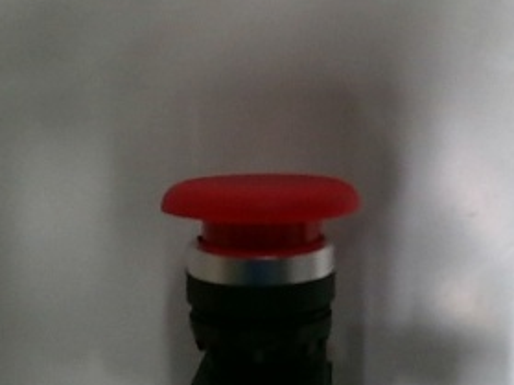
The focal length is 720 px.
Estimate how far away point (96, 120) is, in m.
0.167
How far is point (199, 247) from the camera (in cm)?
13.7
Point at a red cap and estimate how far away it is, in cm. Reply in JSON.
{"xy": [258, 214], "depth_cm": 13.2}
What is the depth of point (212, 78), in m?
0.165
